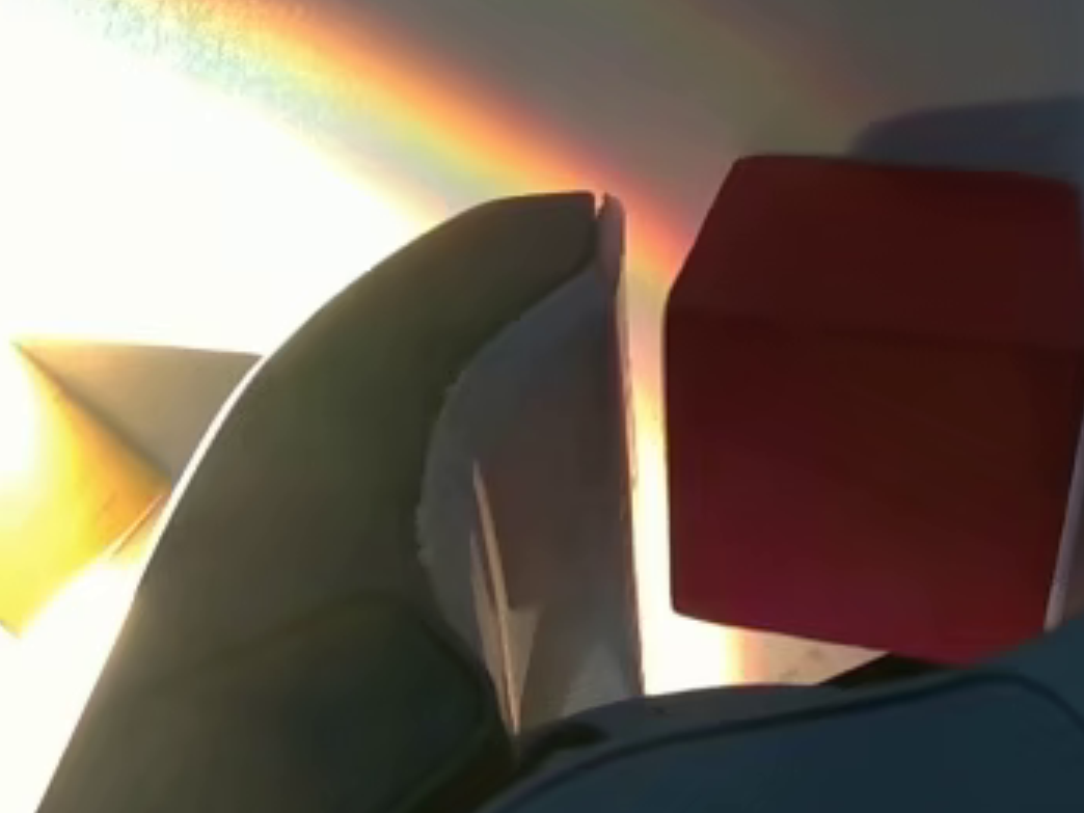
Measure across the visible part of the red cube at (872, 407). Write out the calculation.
Real span ≈ 5.3 cm
Opposite edges: (853, 645), (893, 166)
Span in the image = √((893 − 853)² + (645 − 166)²) = 481 px
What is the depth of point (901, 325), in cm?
10.8
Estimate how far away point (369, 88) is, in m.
0.16
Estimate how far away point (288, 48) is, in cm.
15.7
